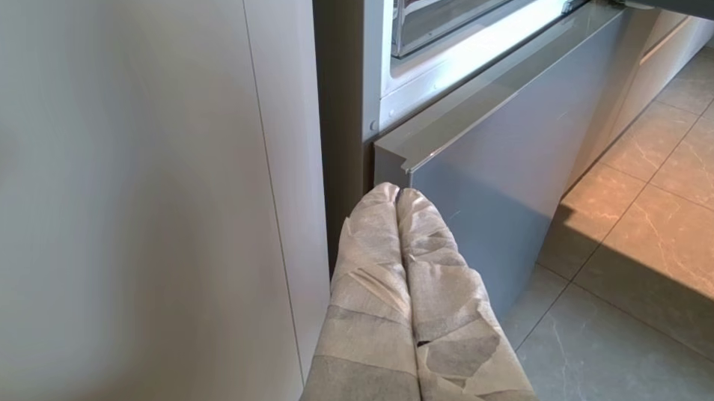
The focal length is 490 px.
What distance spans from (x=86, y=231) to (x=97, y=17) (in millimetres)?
138

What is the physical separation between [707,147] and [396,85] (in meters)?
1.81

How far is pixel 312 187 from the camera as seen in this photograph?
50.7 centimetres

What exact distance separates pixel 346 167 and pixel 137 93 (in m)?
0.26

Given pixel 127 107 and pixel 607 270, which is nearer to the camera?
pixel 127 107

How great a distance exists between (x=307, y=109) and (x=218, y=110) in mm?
98

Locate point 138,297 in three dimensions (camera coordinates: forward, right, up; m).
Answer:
(0.389, -0.177, -0.078)

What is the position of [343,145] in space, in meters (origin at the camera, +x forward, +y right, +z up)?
(0.515, -0.016, 0.057)

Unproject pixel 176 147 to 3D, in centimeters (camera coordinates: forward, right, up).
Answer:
(35.3, -13.1, 3.8)

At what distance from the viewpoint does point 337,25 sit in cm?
43.3

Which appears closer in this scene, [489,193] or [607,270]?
[489,193]

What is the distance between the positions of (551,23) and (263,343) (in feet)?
2.00

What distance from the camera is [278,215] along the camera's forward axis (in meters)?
0.48

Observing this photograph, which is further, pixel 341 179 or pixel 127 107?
pixel 341 179

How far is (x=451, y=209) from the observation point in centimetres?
59.8

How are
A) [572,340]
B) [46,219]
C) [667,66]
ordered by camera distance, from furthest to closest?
[667,66] → [572,340] → [46,219]

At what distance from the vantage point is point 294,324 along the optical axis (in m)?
0.61

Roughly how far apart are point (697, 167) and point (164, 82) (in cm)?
192.9

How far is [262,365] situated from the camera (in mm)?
595

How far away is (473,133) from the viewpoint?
0.55 m

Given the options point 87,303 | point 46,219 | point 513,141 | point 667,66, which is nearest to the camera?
point 46,219

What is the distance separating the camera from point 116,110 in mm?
305

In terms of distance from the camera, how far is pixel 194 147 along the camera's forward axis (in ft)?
1.20
